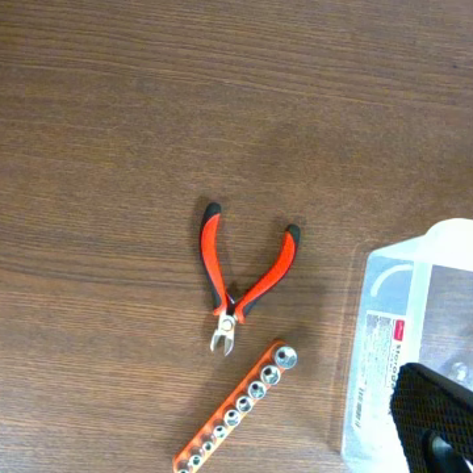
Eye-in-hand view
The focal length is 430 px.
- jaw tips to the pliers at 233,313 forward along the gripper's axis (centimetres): 18.8
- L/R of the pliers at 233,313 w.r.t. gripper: right
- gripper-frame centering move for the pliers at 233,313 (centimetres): right: 2.9, down: 11.7
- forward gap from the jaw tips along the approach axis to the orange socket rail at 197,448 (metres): 0.136
